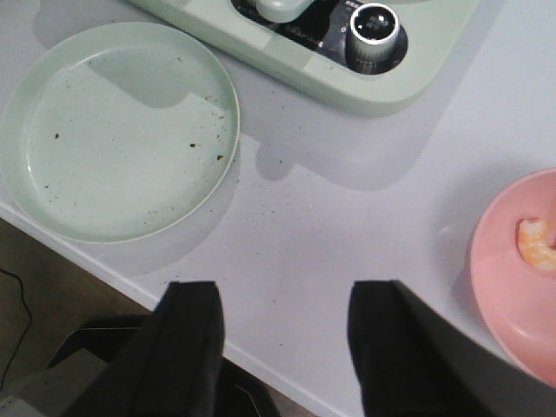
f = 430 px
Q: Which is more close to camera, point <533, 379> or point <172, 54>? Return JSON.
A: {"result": "point <533, 379>"}
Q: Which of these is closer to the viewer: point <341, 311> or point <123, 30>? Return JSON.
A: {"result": "point <341, 311>"}
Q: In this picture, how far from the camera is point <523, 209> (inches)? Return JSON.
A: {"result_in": 11.3}
